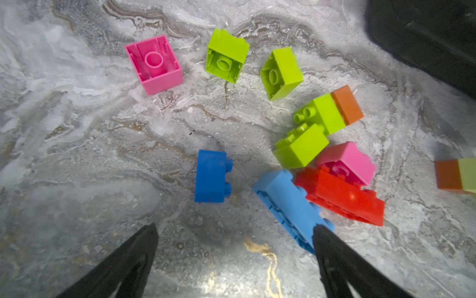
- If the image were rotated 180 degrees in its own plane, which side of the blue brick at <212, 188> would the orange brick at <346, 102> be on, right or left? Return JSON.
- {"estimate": "left"}
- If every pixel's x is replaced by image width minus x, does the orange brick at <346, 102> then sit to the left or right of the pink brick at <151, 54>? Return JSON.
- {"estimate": "left"}
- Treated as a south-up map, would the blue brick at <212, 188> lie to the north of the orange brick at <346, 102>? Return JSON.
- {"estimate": "yes"}
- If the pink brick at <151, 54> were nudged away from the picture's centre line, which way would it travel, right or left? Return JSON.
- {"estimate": "left"}
